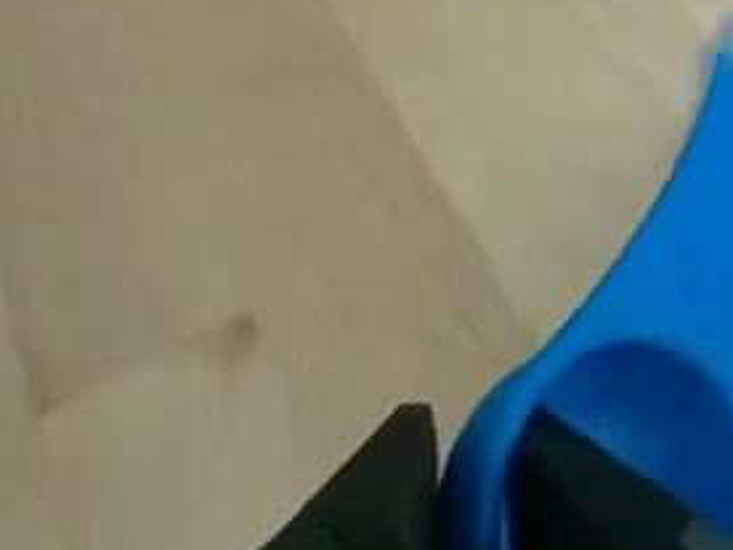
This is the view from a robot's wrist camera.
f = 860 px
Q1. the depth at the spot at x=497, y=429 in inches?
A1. The spot at x=497, y=429 is at a depth of 3.8 in.

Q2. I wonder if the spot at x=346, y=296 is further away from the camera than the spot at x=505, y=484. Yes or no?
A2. Yes.

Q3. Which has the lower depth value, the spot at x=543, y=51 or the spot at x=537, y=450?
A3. Of the spot at x=543, y=51 and the spot at x=537, y=450, nearest the camera position is the spot at x=537, y=450.

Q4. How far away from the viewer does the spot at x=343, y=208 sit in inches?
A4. The depth of the spot at x=343, y=208 is 7.2 in.

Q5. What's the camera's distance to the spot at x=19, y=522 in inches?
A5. The estimated depth of the spot at x=19, y=522 from the camera is 6.4 in.

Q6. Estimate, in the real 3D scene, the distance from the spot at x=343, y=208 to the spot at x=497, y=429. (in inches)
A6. Taking depth into account, the spot at x=343, y=208 and the spot at x=497, y=429 are 3.7 in apart.

